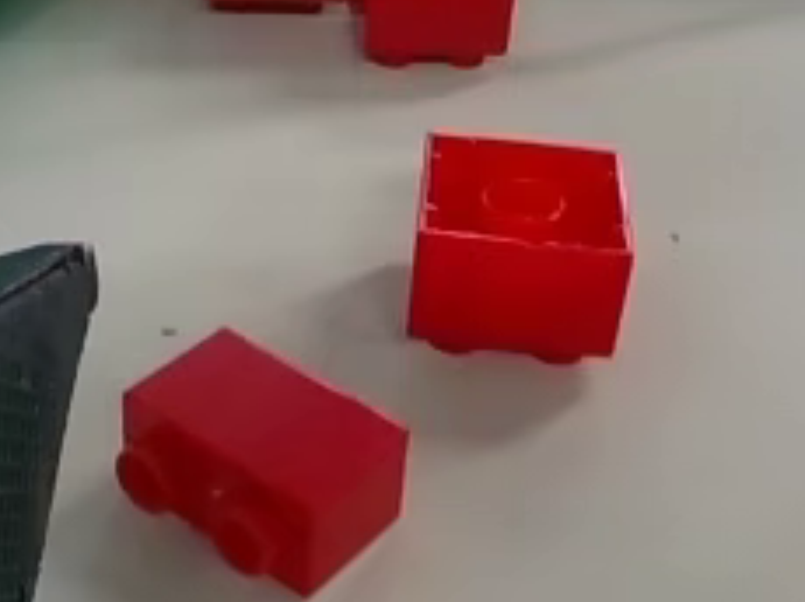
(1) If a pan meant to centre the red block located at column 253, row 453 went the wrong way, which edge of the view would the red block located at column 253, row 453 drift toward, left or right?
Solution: left
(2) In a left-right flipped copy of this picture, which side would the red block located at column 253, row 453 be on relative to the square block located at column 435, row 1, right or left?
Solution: right
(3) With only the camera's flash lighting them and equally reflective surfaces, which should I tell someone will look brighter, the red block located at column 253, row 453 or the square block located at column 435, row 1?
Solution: the red block
